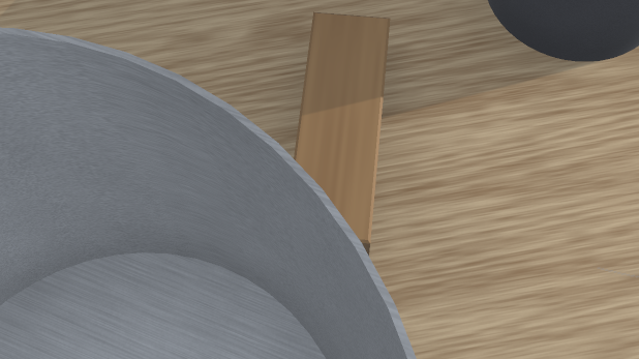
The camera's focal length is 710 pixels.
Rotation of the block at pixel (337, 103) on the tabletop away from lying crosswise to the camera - 84°
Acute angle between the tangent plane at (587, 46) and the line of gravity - 5°
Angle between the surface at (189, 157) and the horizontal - 86°
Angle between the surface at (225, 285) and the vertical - 90°
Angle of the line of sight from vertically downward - 19°
